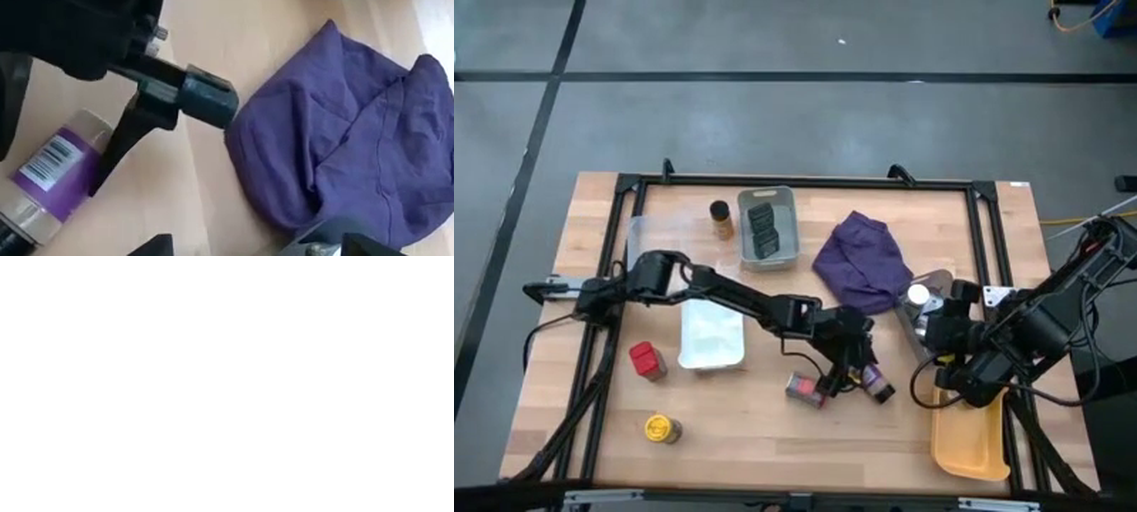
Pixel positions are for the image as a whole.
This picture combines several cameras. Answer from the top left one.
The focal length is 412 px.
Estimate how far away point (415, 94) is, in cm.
38.8
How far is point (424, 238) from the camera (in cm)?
38.9
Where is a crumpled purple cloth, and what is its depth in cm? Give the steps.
Location: (359, 124)
Endpoints: (281, 68), (435, 228)
Size in the image = √((435 − 281)² + (228 − 68)²) = 222 px
True size ≈ 19.6 cm
Distance = focal length × true size / size in the image = 412 × 19.6 / 222 = 36.4 cm
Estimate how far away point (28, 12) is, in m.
0.171
